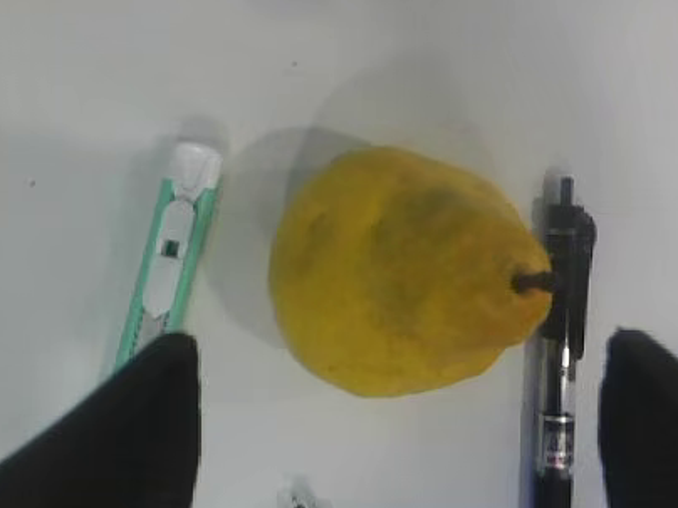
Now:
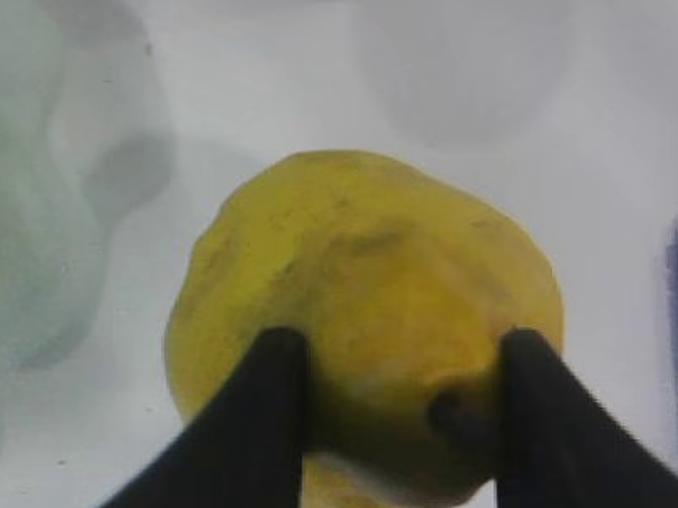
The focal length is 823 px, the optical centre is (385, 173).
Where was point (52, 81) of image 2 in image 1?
out of view
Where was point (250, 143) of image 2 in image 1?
[77, 38]
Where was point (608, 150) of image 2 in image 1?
[488, 92]
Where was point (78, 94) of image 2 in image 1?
out of view
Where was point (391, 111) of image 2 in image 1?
[254, 20]
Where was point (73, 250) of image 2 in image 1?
out of view
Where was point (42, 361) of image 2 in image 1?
out of view
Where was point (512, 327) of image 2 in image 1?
moved
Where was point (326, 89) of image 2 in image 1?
out of view
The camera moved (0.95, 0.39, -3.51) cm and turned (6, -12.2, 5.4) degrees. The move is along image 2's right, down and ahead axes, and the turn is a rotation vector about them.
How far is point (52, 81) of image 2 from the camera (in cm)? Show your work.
In image 1: out of view, so can't triangulate
Estimated depth ≈ 30.1 cm
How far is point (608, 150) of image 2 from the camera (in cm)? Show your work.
In image 1: (488, 92)
Lens distortion: small
Corrected for the turn = (488, 92) rotated by (-6, 12.2, -5.4) degrees = (668, 158)
Disparity in x = 668 - 608 = 60 px
Pixels from centre = 668 - 385 = 283 px
Depth = (focal length × move right - pixels from centre × move ahead) / disparity = (823 × 0.95 - 283 × (-3.51)) / 60 = (781.85 - (-993.33)) / 60 = 1775.18 / 60 = 29.6 cm
